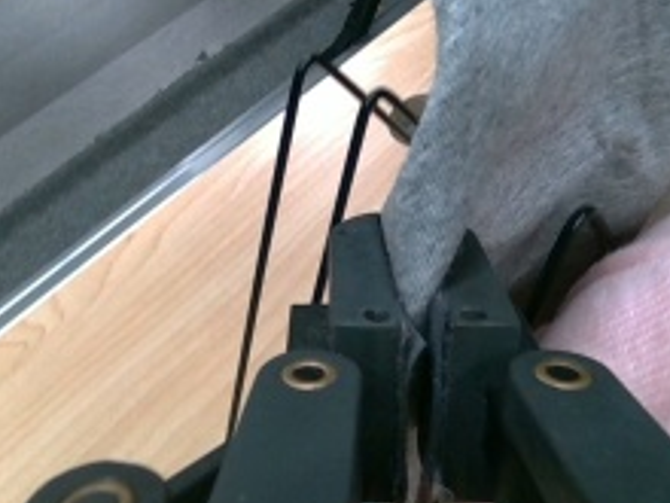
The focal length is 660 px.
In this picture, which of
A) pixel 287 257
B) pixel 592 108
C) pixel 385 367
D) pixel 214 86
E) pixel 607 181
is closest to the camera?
pixel 385 367

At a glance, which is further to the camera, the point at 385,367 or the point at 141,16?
the point at 141,16

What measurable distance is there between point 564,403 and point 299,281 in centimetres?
29.7

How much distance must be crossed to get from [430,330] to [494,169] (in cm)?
2.6

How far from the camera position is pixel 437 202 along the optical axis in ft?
0.294

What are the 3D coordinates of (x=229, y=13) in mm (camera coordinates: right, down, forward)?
(-248, -561, 1539)

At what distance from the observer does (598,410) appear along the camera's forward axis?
66 millimetres

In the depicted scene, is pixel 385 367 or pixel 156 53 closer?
pixel 385 367

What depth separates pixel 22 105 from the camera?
1.459m

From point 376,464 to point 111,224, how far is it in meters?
1.201

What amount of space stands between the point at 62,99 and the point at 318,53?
1.895ft

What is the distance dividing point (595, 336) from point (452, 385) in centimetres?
3.3

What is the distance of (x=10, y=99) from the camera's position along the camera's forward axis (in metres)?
1.480

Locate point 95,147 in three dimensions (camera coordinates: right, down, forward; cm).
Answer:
(-48.9, -21.2, 133.9)

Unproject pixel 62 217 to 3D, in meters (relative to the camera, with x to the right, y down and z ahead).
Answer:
(-0.516, -0.064, 1.242)

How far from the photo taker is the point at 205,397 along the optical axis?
32.9 cm

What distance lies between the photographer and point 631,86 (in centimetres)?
12.6

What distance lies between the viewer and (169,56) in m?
1.476

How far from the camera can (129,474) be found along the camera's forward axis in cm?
6.3

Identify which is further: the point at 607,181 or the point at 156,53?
the point at 156,53

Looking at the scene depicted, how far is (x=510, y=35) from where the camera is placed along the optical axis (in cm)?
8.4

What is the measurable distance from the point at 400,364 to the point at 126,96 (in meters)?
1.456

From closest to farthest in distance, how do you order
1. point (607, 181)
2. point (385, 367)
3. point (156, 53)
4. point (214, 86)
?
point (385, 367) < point (607, 181) < point (214, 86) < point (156, 53)
